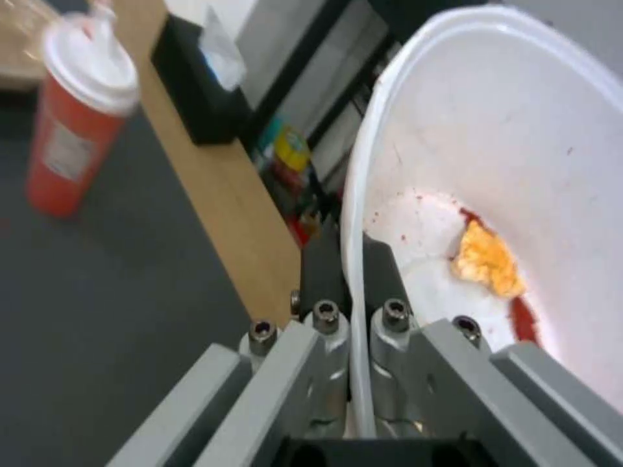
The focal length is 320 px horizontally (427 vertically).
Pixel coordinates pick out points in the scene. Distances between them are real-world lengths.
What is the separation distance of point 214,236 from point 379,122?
554mm

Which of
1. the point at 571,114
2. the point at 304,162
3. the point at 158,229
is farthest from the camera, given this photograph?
the point at 304,162

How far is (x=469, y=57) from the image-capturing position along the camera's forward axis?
0.548 ft

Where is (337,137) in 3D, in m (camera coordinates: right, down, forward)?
(0.137, -0.394, 1.742)

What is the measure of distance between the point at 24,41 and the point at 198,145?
302mm

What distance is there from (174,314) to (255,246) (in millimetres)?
234

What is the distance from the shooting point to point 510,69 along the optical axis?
0.566 ft

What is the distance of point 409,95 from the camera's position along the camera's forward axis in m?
0.170

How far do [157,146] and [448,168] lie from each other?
1.914ft

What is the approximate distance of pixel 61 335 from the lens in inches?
15.19

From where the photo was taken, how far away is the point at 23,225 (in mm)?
406

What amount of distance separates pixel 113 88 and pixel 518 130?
39.1 centimetres

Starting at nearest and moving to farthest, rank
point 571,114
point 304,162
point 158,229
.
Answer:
point 571,114 → point 158,229 → point 304,162

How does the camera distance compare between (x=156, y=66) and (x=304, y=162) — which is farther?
(x=304, y=162)

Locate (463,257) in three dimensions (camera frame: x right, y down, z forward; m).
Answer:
(0.098, 0.012, 0.203)

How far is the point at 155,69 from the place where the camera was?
2.318ft

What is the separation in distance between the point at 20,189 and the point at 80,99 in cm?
18.5

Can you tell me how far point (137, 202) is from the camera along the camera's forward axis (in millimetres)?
538

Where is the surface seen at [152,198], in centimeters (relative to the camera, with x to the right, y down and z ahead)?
(-28.8, -4.5, 56.3)

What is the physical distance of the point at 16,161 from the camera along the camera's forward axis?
0.432m

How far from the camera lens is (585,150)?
180mm

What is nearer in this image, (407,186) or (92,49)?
(407,186)

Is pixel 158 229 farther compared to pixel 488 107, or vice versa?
pixel 158 229
